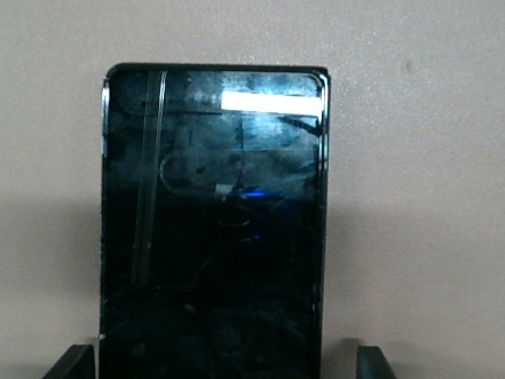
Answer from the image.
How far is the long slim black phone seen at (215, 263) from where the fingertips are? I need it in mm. 48
